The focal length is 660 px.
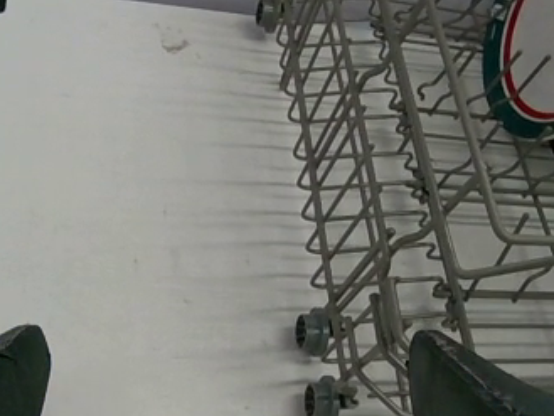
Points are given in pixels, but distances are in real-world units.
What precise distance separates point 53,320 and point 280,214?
203 millimetres

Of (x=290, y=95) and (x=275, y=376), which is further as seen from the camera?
(x=290, y=95)

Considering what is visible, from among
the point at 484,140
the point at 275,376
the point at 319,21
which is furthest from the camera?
the point at 319,21

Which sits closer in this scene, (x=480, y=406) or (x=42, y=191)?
(x=480, y=406)

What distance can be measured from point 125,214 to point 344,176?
0.20m

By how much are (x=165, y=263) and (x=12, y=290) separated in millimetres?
112

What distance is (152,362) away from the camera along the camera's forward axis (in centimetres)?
45.1

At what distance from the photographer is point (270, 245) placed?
0.53 meters

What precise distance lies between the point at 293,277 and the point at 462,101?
0.24 meters

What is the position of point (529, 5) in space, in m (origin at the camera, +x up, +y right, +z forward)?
(0.180, 0.226, 0.619)

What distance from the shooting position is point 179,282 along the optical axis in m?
0.49

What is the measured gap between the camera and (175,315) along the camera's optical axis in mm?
476

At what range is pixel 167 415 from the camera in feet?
1.42

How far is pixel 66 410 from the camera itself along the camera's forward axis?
0.42 metres

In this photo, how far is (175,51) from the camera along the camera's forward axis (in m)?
0.63

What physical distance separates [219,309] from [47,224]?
144 mm

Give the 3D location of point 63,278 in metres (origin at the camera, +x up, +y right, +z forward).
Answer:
(-0.051, -0.155, 0.470)

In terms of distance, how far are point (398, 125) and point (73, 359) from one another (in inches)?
13.40

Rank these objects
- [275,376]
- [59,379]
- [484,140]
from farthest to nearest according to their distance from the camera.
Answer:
[484,140] > [275,376] > [59,379]

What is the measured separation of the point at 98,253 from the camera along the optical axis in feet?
1.60

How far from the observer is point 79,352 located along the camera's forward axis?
1.448 ft

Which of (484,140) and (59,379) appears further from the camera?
(484,140)

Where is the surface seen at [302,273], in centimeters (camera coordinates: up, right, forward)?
(-5.3, 2.0, 52.6)
